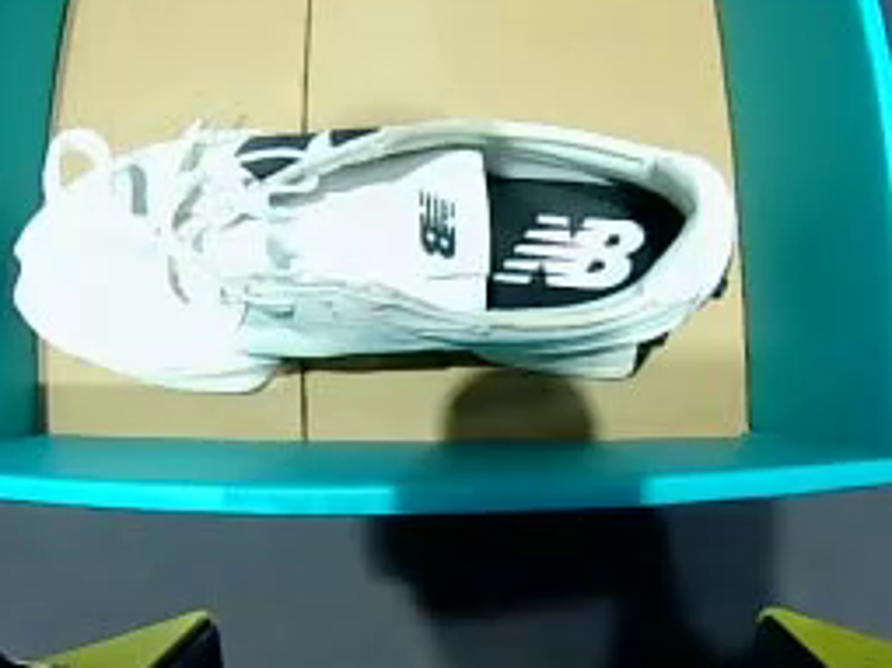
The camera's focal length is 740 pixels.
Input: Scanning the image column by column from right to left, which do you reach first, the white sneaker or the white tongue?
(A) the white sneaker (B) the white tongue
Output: B
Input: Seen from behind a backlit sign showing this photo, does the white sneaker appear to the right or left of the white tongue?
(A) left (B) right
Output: B
